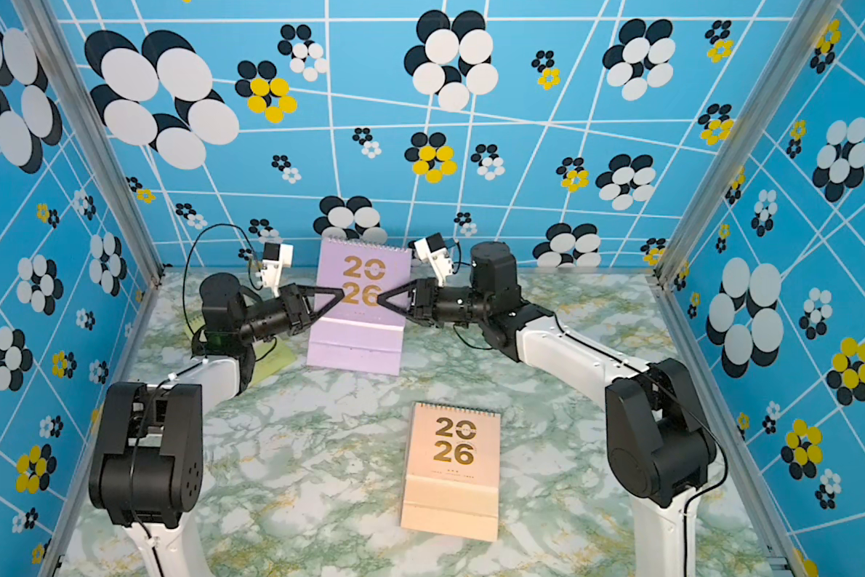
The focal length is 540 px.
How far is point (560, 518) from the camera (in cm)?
87.3
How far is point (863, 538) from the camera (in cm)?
75.1
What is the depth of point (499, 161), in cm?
105.5
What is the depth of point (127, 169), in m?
1.069
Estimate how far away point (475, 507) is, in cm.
85.0
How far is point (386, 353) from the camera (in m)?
0.864
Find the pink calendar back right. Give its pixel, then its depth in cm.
(452, 463), 88.2 cm
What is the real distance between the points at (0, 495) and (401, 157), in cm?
87.1
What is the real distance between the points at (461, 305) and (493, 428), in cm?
24.4
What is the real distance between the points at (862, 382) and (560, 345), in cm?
48.6
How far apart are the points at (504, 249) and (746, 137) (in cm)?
56.3
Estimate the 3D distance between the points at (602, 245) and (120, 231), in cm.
105.7
